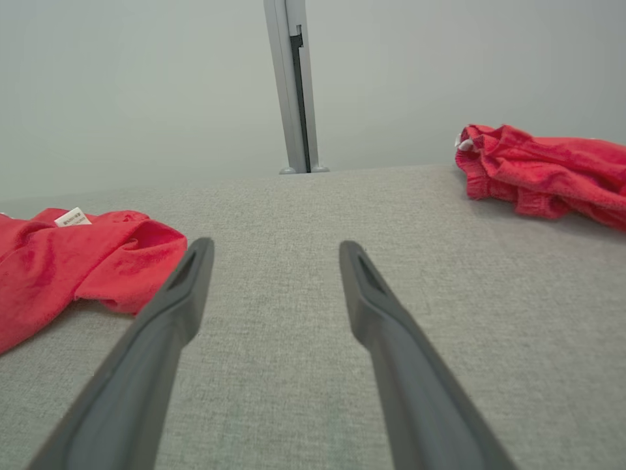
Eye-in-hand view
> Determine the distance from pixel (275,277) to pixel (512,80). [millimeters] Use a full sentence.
The 3D distance between pixel (275,277) and pixel (512,80) comes to 577mm.
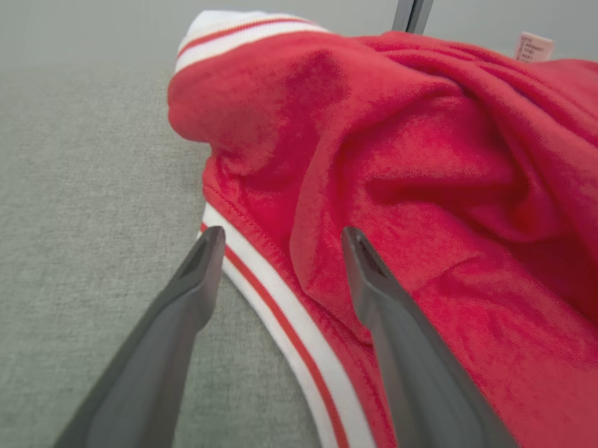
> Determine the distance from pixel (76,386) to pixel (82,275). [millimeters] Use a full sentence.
The 3D distance between pixel (76,386) and pixel (82,275) comes to 44mm.
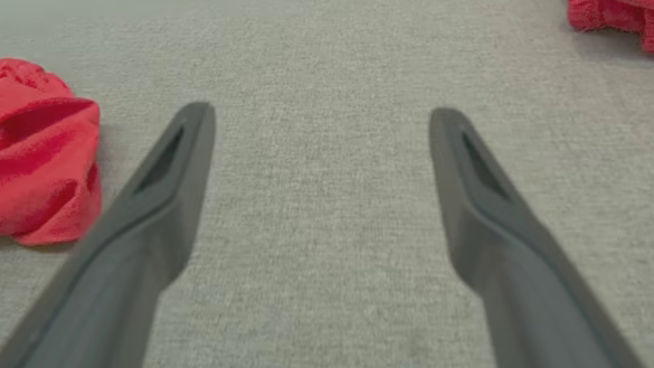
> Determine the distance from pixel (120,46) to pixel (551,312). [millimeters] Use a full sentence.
The 3D distance between pixel (120,46) and pixel (551,312) comes to 342mm.
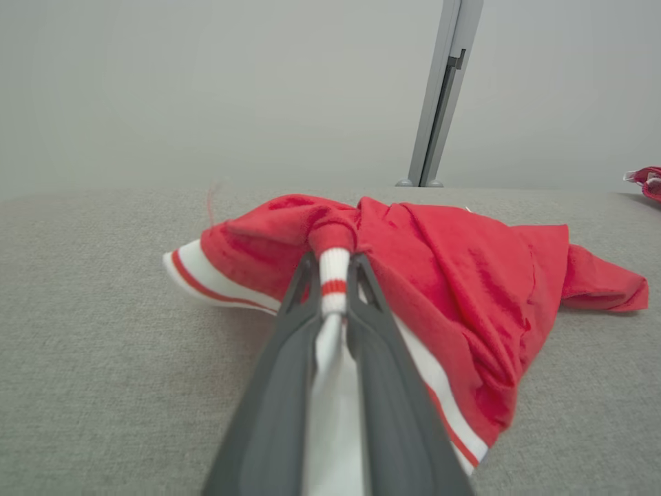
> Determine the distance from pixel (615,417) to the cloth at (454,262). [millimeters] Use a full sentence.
The 3D distance between pixel (615,417) and the cloth at (454,262) comes to 137mm.
